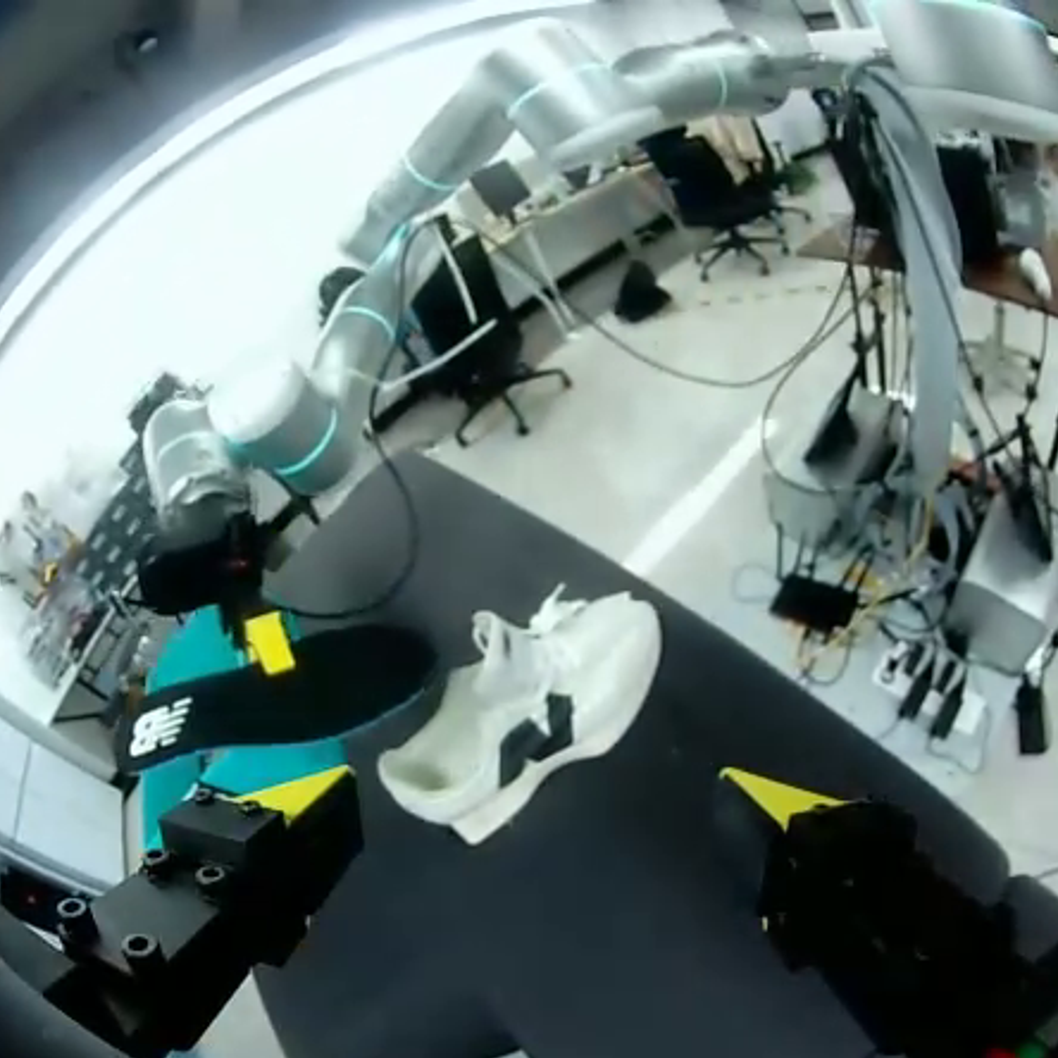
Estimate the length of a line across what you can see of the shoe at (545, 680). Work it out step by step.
Actual span: about 25.7 cm
Opposite edges: (448, 826), (602, 596)
Span in the image = sqrt((602 - 448)^2 + (826 - 596)^2) = 277 px
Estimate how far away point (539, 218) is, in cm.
242.7
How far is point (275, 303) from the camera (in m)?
2.389
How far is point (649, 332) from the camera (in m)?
2.481
